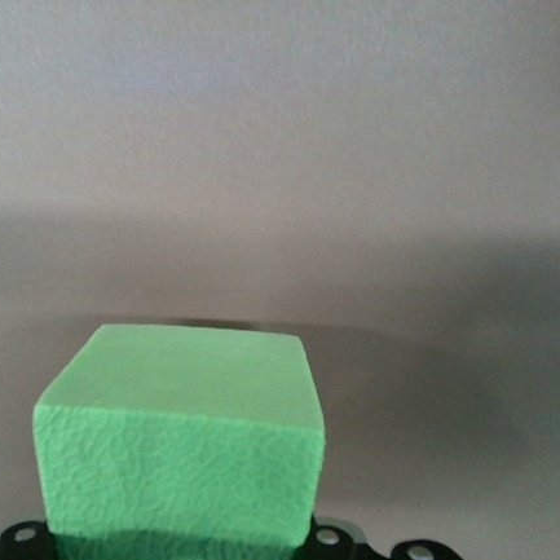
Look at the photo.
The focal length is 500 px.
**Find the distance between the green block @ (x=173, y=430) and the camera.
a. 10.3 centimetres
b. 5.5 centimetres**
a

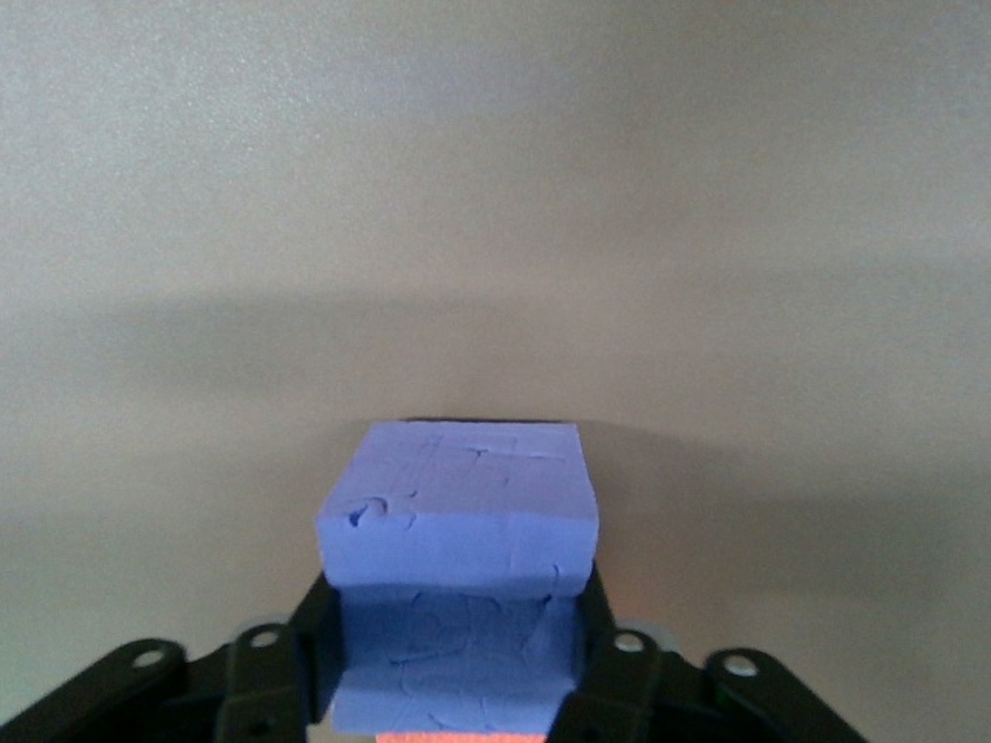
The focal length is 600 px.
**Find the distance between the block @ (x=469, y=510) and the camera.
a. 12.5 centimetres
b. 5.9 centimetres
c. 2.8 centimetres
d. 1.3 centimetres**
a

